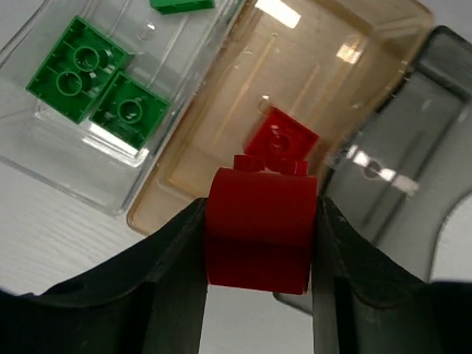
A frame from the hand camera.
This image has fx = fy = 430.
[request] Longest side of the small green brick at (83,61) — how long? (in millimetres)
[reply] 46 millimetres
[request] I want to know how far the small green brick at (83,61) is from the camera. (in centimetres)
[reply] 22.4 centimetres
